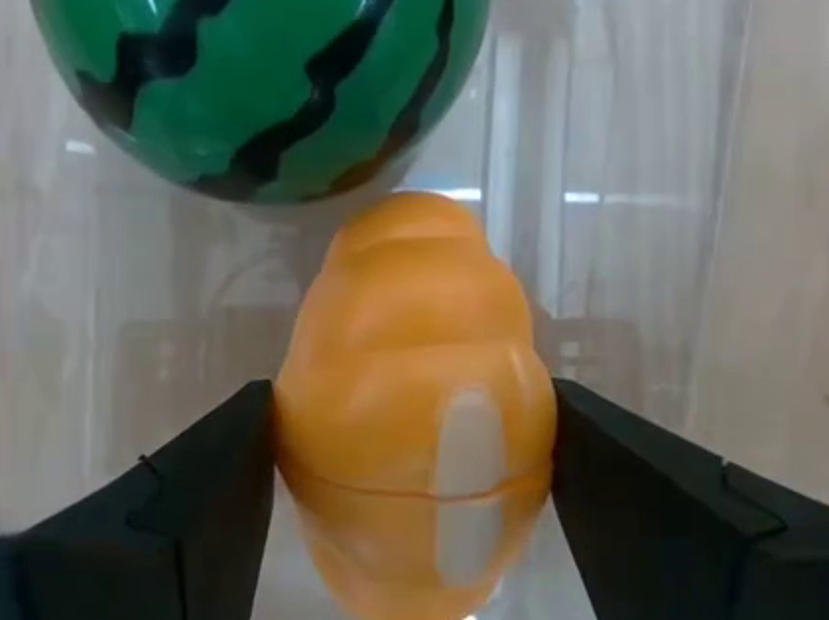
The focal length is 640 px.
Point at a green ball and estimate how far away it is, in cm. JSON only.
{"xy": [262, 58], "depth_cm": 7.1}
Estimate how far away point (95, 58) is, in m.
0.074
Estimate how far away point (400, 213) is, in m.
0.094
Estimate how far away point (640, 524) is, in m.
0.075
